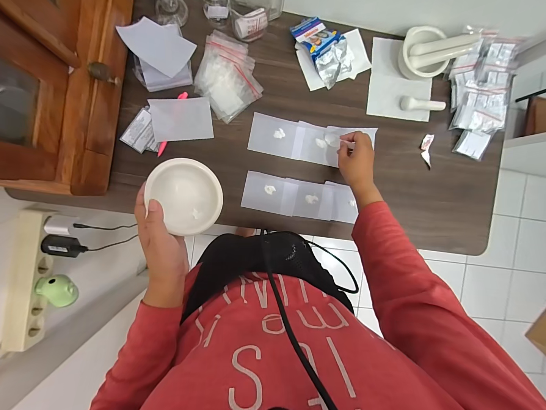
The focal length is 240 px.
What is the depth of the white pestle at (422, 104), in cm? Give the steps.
Edges: (399, 102), (444, 109)
True span: about 9.6 cm
Span in pixels = sqrt((444 - 399)^2 + (109 - 102)^2) = 46 px
Distance = focal length * true span / span in pixels = 240 * 9.6 / 46 = 50.1 cm
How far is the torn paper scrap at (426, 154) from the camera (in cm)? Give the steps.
Edges: (432, 134), (429, 168)
True span: about 7.6 cm
Span in pixels = sqrt((432 - 429)^2 + (168 - 134)^2) = 34 px
Distance = focal length * true span / span in pixels = 240 * 7.6 / 34 = 53.6 cm
